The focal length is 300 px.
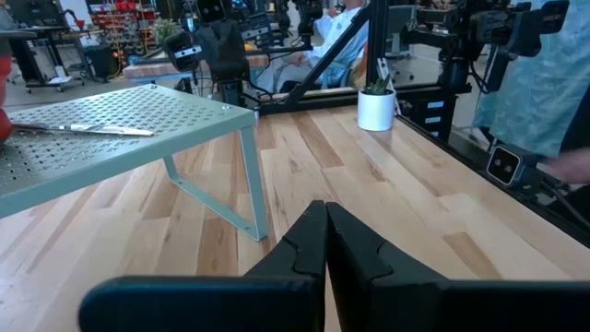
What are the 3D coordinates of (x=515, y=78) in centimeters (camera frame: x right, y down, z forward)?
(157.4, -64.4, 212.1)

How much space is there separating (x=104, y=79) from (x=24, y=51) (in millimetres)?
940

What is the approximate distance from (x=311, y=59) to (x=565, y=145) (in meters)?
1.76

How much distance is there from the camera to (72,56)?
4.35 meters

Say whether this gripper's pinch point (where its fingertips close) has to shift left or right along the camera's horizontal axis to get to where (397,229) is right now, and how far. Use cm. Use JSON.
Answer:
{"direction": "right", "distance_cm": 10.9}

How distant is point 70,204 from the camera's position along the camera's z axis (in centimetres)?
43.5

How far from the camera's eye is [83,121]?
0.28 m

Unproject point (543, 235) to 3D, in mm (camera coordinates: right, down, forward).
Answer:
(274, 75, 327)

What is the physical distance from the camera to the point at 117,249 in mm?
345

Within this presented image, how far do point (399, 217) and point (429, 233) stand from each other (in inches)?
1.60

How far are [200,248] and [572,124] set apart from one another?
2.45 m

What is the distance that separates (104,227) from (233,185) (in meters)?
0.18

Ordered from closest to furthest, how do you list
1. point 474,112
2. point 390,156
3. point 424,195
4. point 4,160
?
point 4,160 → point 424,195 → point 390,156 → point 474,112

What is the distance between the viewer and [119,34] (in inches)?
171.17

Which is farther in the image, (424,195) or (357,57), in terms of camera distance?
(357,57)

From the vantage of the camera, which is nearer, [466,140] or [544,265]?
[544,265]

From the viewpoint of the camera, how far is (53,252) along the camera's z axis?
1.134 feet

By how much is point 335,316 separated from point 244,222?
165 millimetres

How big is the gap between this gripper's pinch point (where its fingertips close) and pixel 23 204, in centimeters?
18.3

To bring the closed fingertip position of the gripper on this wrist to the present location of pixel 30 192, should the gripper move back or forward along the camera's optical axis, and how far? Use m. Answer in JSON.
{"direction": "forward", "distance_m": 0.066}

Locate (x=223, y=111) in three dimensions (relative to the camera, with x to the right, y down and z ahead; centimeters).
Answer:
(-6.9, -5.4, 28.2)

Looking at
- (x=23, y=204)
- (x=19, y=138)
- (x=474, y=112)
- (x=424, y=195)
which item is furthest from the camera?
(x=474, y=112)

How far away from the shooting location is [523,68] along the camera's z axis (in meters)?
2.06

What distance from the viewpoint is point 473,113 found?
262.5 centimetres

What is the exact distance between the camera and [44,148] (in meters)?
0.23

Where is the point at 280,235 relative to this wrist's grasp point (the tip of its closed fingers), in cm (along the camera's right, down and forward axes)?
(-2.9, 6.0, 24.3)

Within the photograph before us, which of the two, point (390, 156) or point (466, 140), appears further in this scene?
point (466, 140)
